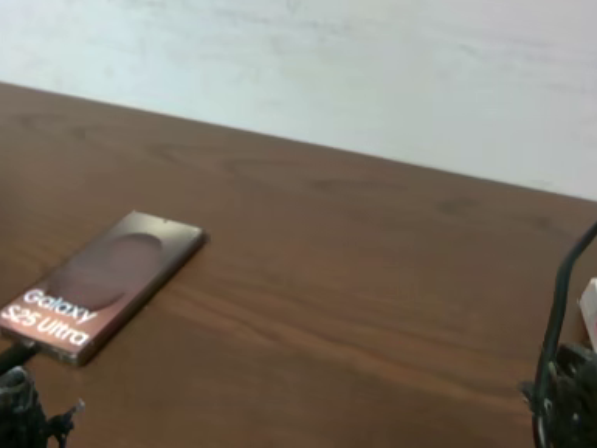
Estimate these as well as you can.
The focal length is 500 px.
the spot at (245, 310) camera range	35.7 cm
Euclidean the spot at (84, 33)–the spot at (479, 313)	58.7 cm
more distant: the spot at (96, 317) or the spot at (84, 33)	the spot at (84, 33)
